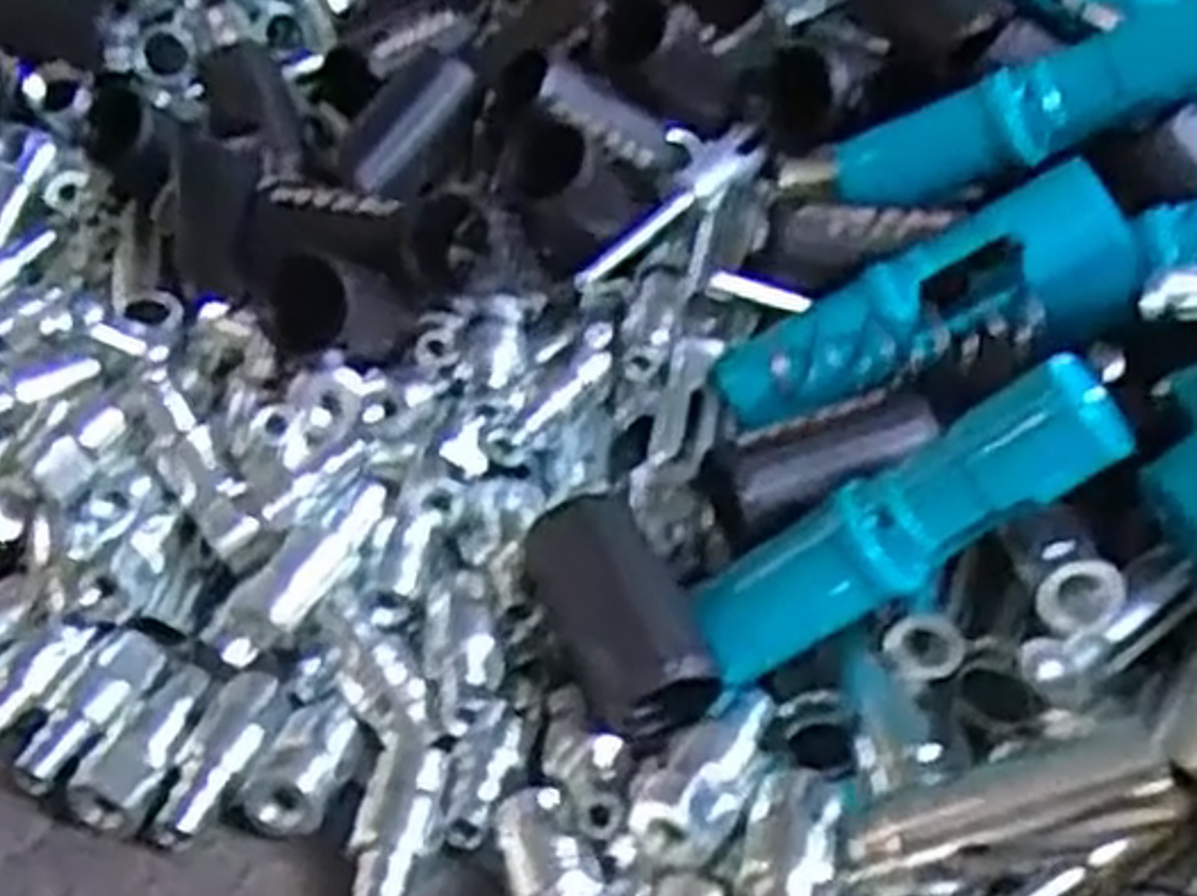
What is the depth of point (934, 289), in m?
0.437
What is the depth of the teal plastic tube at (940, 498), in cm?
39.7
